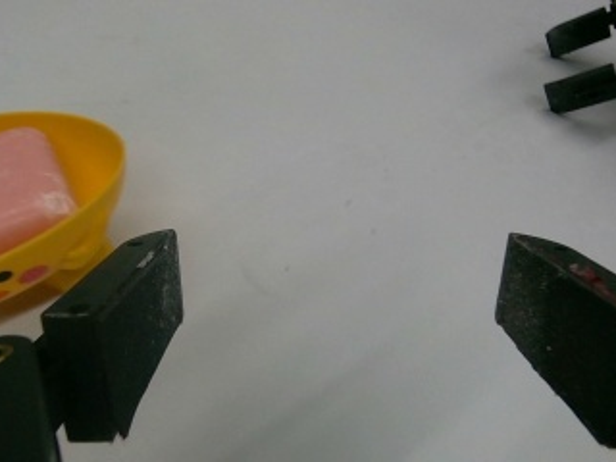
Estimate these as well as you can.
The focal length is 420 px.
[INFO] estimated depth of the surface at [172, 422]: 15.7 cm.
[INFO] extra depth of the surface at [430, 101] over the surface at [362, 278]: 8.9 cm.
[INFO] more distant of the surface at [409, 403] / the surface at [472, 307]: The surface at [472, 307].
[INFO] the surface at [491, 357] minus the surface at [172, 437] depth: 3.4 cm.
